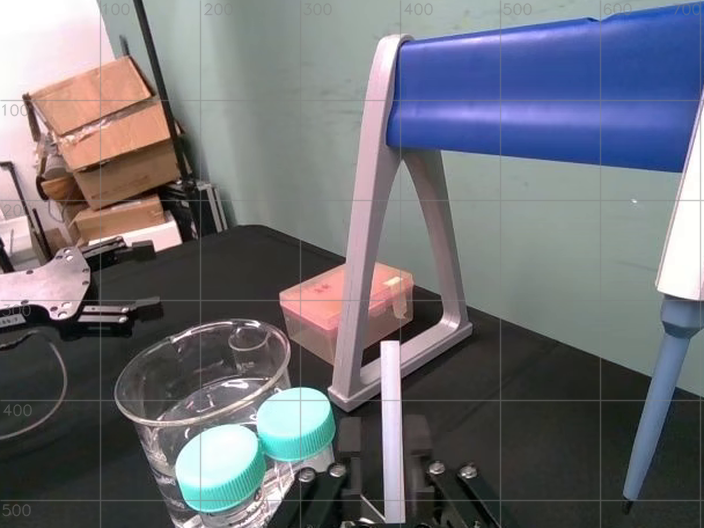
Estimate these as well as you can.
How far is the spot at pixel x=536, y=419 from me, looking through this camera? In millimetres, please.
about 345 mm
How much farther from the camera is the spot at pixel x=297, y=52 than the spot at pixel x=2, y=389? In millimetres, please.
about 623 mm
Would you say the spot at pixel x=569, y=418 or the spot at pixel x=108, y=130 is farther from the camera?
the spot at pixel x=108, y=130
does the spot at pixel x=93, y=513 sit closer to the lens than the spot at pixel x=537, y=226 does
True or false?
true
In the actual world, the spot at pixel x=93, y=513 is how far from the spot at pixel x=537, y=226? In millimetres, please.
about 672 mm
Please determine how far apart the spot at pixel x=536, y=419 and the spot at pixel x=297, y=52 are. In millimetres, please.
about 1000 mm
